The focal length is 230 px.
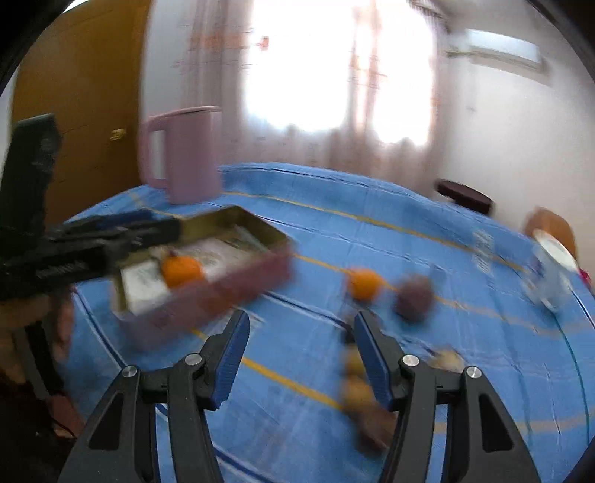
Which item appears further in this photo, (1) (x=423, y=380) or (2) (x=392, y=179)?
(2) (x=392, y=179)

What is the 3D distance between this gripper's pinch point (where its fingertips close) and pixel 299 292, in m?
0.116

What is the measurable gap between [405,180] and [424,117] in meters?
0.676

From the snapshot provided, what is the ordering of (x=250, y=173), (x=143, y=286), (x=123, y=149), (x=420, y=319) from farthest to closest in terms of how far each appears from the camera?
1. (x=123, y=149)
2. (x=250, y=173)
3. (x=143, y=286)
4. (x=420, y=319)

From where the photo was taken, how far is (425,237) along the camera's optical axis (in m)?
0.354

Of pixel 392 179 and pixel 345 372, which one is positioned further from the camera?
pixel 392 179

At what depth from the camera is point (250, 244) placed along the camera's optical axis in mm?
316

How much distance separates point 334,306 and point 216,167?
1.352 ft

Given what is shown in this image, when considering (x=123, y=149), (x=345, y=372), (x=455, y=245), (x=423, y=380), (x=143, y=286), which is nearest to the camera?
(x=423, y=380)

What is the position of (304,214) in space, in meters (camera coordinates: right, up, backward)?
(0.009, 0.074, -0.406)

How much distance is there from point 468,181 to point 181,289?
8.519 ft

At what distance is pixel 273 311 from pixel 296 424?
4.55 inches

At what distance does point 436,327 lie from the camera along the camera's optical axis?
20.2 centimetres

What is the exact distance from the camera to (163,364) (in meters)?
0.155

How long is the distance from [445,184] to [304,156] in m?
1.335

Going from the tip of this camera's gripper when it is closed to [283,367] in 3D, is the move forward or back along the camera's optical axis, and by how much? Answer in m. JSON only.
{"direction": "forward", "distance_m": 0.040}

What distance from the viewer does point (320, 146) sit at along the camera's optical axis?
1269 millimetres

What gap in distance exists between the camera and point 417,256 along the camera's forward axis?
0.314 m

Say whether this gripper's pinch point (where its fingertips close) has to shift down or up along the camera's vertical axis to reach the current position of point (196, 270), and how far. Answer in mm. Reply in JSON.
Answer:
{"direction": "up", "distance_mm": 22}

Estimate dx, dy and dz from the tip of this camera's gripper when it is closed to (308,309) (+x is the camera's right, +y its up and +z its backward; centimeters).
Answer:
(0.7, -1.7, -9.5)

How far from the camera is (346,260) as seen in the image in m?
0.298

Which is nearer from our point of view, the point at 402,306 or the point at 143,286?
the point at 402,306

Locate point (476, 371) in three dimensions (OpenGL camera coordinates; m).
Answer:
(0.066, -0.043, -0.058)

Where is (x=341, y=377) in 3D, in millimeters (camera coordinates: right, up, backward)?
(33, -97, -162)

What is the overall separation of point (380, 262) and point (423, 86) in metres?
2.142

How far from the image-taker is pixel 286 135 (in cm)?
114.7

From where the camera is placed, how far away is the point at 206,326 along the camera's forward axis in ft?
0.648
